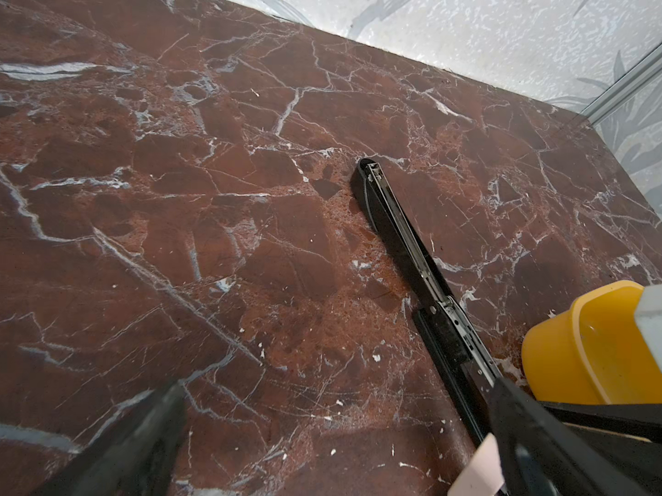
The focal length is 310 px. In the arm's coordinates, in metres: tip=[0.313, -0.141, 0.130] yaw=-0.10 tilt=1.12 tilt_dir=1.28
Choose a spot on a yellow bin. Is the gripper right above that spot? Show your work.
Yellow bin: at (568, 362)
Where the gripper would land: (261, 429)
Error right in the image ≈ 0.214 m
Error up in the image ≈ 0.039 m
Image right, in the arm's axes = (cos(yaw), sin(yaw)) = (cos(-0.10), sin(-0.10)) = (0.995, -0.100)
Image up, in the arm's axes = (-sin(yaw), cos(yaw)) = (0.100, 0.995)
Move = error right * image right + error up * image up = 0.214 * (0.995, -0.100) + 0.039 * (0.100, 0.995) = (0.217, 0.017) m
Target = tip + move = (0.313, -0.141) + (0.217, 0.017) = (0.530, -0.124) m
Length of the move = sqrt(0.217^2 + 0.017^2) = 0.218 m
Lined up (within 0.02 m)? 0.218 >= 0.02, so no
